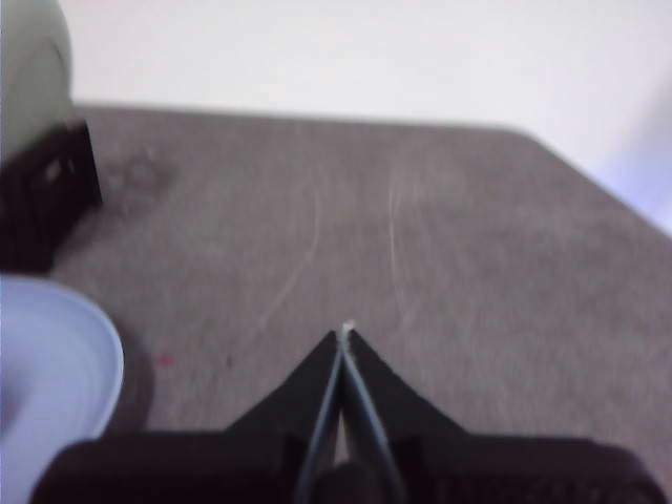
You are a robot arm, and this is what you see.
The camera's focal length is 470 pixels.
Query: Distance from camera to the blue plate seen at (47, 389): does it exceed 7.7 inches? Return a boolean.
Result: True
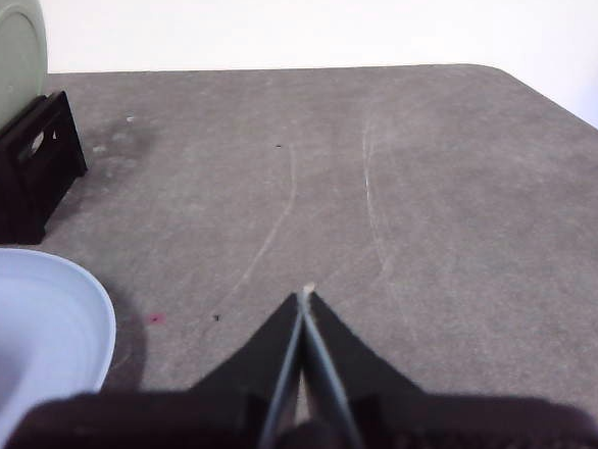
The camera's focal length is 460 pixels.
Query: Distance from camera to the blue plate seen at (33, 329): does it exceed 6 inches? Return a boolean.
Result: True
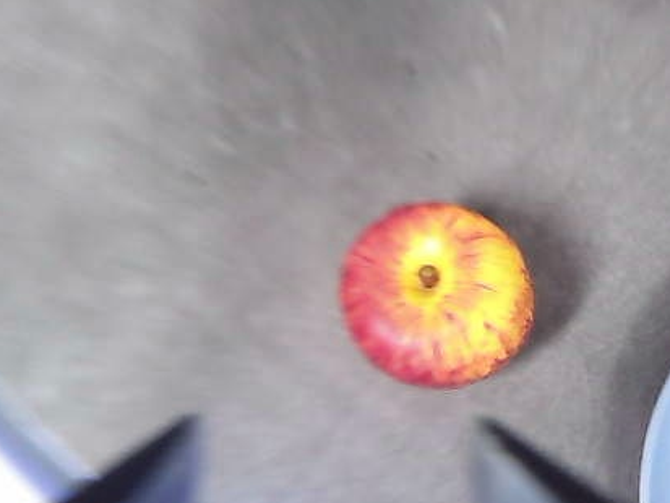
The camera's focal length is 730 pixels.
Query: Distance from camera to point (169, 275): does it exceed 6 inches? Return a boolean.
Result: True
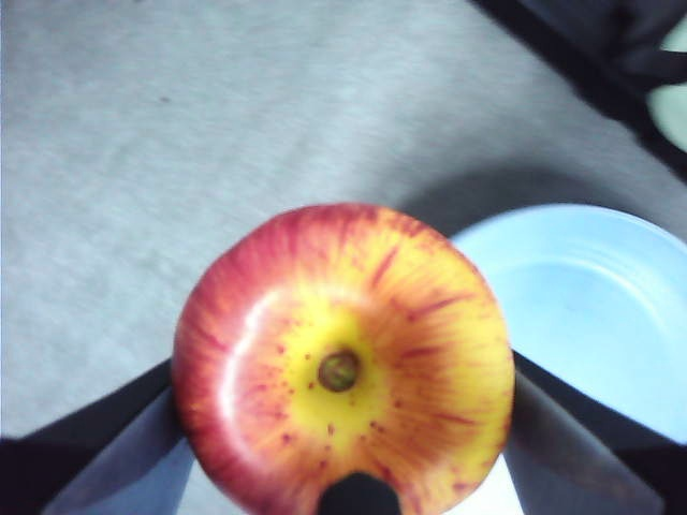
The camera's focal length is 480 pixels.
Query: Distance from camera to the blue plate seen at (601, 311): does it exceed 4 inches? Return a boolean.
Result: True
